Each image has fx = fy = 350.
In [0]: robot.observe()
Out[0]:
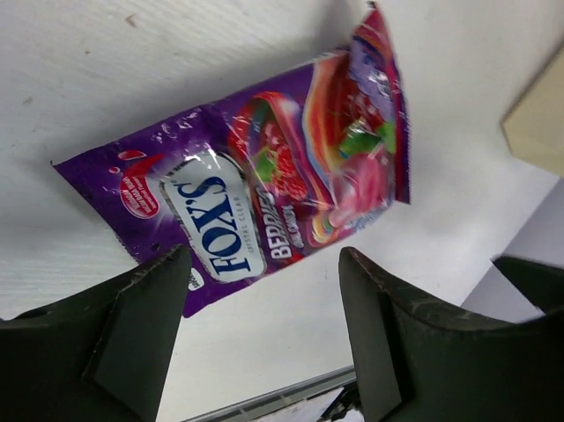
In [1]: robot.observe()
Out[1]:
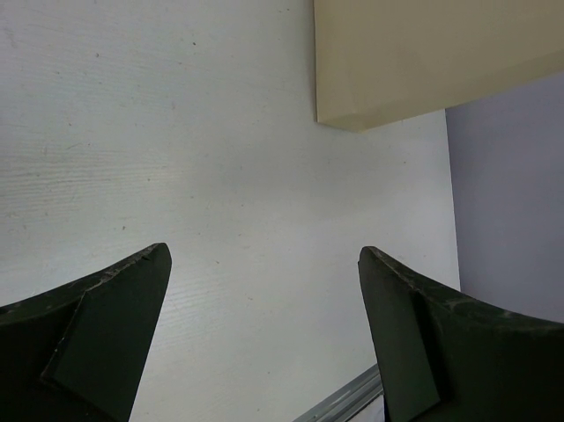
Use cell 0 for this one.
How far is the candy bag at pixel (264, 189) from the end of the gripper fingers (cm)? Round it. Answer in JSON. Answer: {"result_cm": 3}
